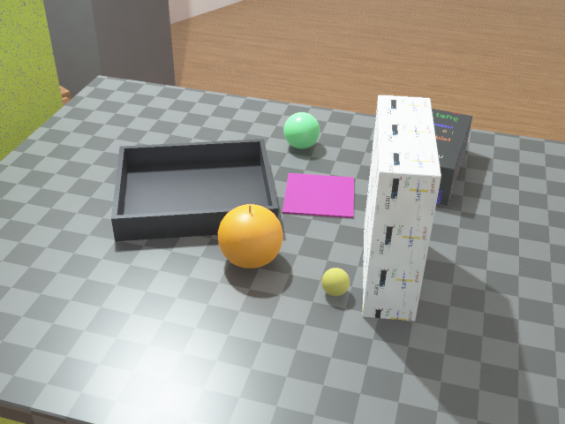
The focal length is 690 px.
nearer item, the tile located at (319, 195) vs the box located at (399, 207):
the box
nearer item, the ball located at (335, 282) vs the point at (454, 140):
the ball located at (335, 282)
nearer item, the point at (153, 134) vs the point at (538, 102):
the point at (153, 134)
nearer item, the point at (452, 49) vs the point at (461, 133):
the point at (461, 133)
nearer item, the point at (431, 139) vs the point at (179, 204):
the point at (431, 139)
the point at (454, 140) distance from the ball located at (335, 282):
32.9 cm
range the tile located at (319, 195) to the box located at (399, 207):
29.4 cm
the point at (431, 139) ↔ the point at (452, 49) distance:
293.9 cm
